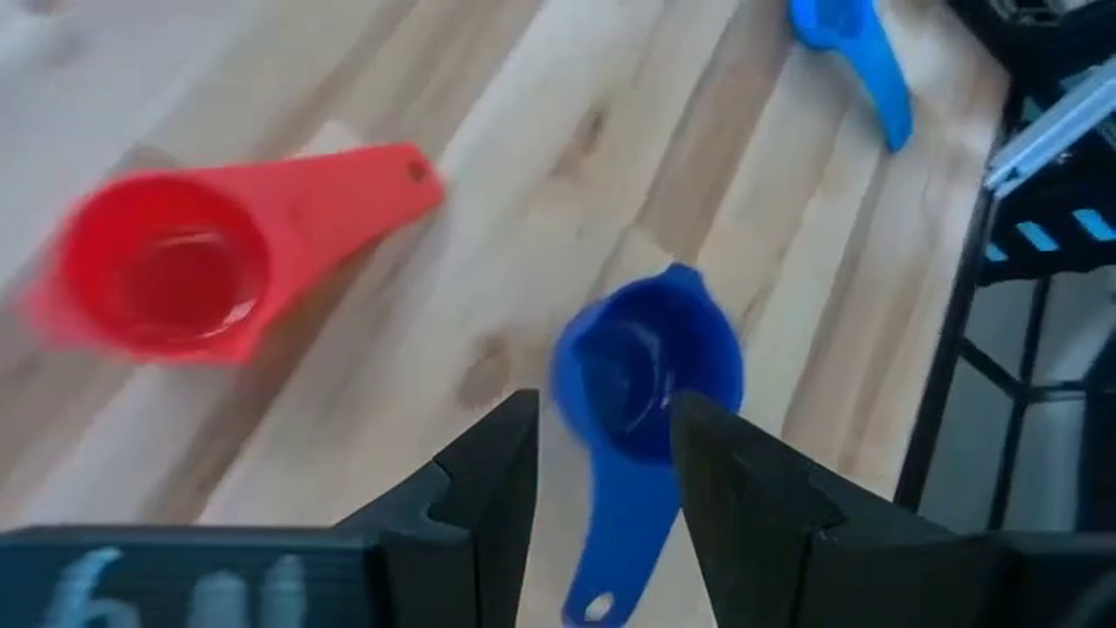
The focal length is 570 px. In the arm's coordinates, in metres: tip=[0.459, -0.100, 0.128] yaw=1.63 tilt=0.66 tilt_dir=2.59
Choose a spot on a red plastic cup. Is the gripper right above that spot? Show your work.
Red plastic cup: pixel (192, 246)
Spot straight below the gripper: (452, 418)
Error right in the image ≈ -0.097 m
Error up in the image ≈ 0.058 m
Image right, in the arm's axes = (cos(yaw), sin(yaw)) = (cos(1.63), sin(1.63)) = (-0.059, 0.998)
Image up, in the arm's axes = (-sin(yaw), cos(yaw)) = (-0.998, -0.059)
Move = error right × image right + error up × image up = -0.097 × (-0.059, 0.998) + 0.058 × (-0.998, -0.059) = (-0.052, -0.100) m
Goal = tip + move = (0.459, -0.100) + (-0.052, -0.100) = (0.407, -0.200) m
Length of the move = √((-0.052)² + (-0.100)²) = 0.113 m
Lined up (within 0.02 m)? 0.113 ≥ 0.02, so no
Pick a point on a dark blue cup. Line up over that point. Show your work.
Dark blue cup: pixel (646, 348)
Spot straight below the gripper: (452, 418)
Error right in the image ≈ 0.086 m
Error up in the image ≈ 0.032 m
Image right, in the arm's axes = (cos(yaw), sin(yaw)) = (cos(1.63), sin(1.63)) = (-0.059, 0.998)
Image up, in the arm's axes = (-sin(yaw), cos(yaw)) = (-0.998, -0.059)
Move = error right × image right + error up × image up = 0.086 × (-0.059, 0.998) + 0.032 × (-0.998, -0.059) = (-0.037, 0.084) m
Goal = tip + move = (0.459, -0.100) + (-0.037, 0.084) = (0.422, -0.016) m
Length of the move = √((-0.037)² + 0.084²) = 0.092 m
Lined up before moving (within 0.02 m)? 0.092 ≥ 0.02, so no
